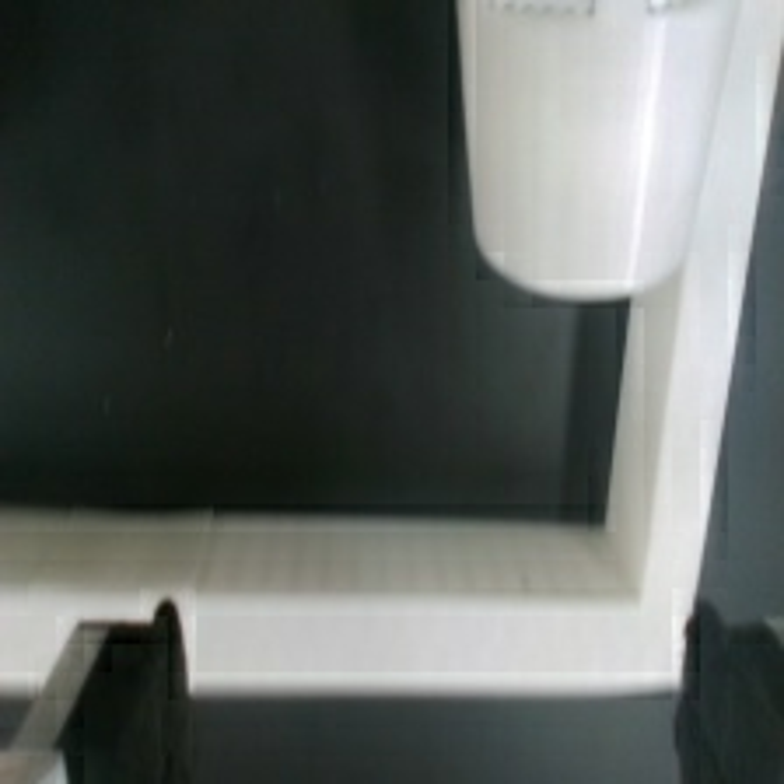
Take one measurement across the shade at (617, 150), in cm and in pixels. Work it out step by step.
Real size ≈ 5.8 cm
Opposite edges: (467, 150), (708, 150)
Size in pixels = 708 - 467 = 241 px
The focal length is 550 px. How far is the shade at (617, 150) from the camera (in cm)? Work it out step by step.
Distance from the camera = focal length × real size / size in pixels = 550 × 5.8 / 241 = 13.2 cm
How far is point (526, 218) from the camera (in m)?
0.138
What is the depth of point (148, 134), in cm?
17.7
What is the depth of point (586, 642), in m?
0.191
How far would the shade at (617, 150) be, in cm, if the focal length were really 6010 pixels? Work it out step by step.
Distance from the camera = focal length × real size / size in pixels = 6010 × 5.8 / 241 = 144.6 cm
